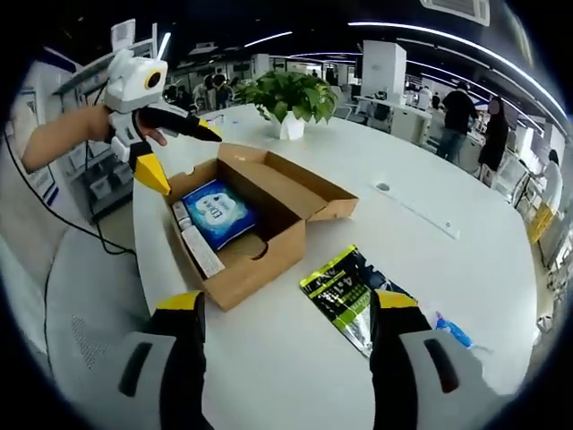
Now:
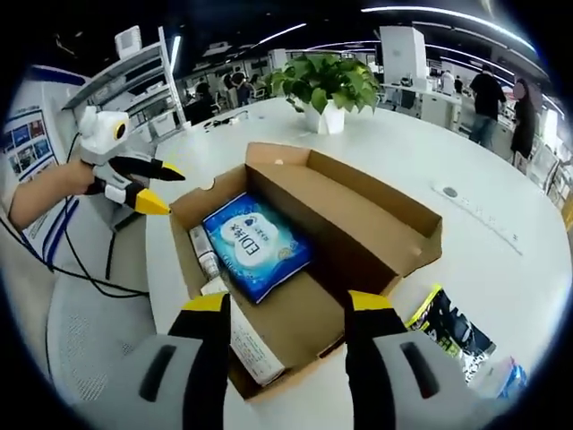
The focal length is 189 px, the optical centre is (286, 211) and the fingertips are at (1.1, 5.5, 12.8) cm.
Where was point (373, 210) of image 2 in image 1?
[304, 191]
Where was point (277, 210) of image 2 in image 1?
[237, 191]
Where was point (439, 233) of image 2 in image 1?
[348, 204]
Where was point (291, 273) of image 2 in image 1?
[242, 230]
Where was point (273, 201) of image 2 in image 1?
[235, 185]
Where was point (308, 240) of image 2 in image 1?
[255, 210]
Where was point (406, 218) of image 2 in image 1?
[326, 196]
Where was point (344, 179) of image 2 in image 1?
[289, 173]
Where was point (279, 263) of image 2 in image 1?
[234, 223]
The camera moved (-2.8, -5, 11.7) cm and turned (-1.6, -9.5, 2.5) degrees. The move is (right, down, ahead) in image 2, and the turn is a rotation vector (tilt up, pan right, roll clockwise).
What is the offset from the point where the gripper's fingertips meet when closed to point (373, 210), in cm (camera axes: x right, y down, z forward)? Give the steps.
In image 1: (304, 191)
Lens distortion: too large to triangulate
Depth by eye ≈ 26.9 cm
Right of the camera ≈ 13.4 cm
Down from the camera ≈ -0.2 cm
Offset = (right, down, depth) − fingertips = (13.4, -0.2, 26.9) − (1.1, 5.5, 12.8) = (12.3, -5.7, 14.1) cm
Between the fingers? no
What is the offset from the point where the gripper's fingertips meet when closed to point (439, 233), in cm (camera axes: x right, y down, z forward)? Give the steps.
In image 1: (348, 204)
Lens distortion: too large to triangulate
Depth by eye ≈ 15.5 cm
Right of the camera ≈ 16.6 cm
Down from the camera ≈ 2.4 cm
Offset = (right, down, depth) − fingertips = (16.6, 2.4, 15.5) − (1.1, 5.5, 12.8) = (15.5, -3.1, 2.7) cm
Between the fingers? no
